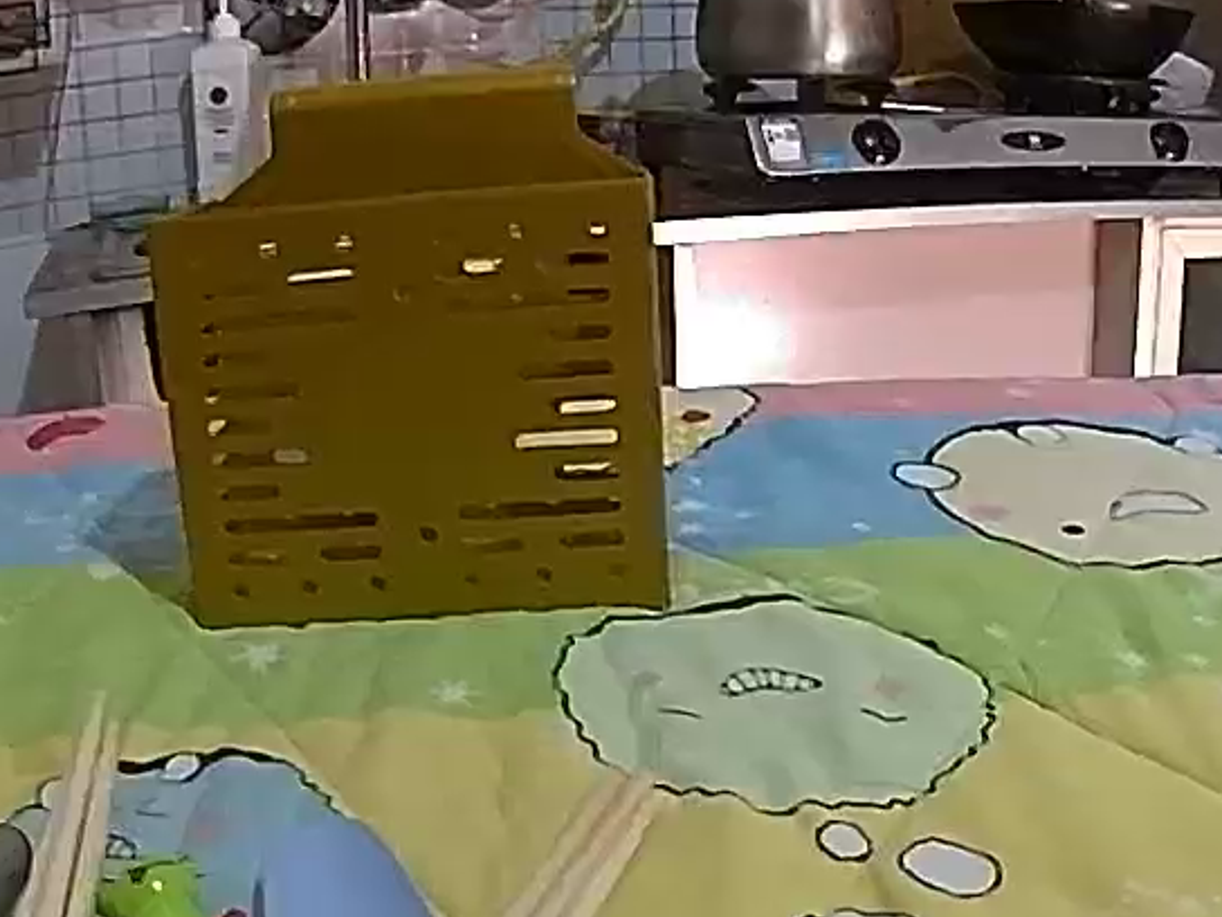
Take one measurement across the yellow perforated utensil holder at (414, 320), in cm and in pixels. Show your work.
Actual size ≈ 15.0 cm
Opposite edges: (161, 359), (657, 334)
Size in the image = √((657 − 161)² + (359 − 334)²) = 497 px
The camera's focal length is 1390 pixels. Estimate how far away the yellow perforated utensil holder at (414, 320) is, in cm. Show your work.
Depth = focal length × actual size ÷ size in the image = 1390 × 15.0 ÷ 497 = 42.0 cm
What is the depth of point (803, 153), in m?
1.388
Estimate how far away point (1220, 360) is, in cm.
161.8
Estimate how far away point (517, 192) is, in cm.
38.3
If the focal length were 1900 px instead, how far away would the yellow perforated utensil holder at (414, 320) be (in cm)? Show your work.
Depth = focal length × actual size ÷ size in the image = 1900 × 15.0 ÷ 497 = 57.3 cm
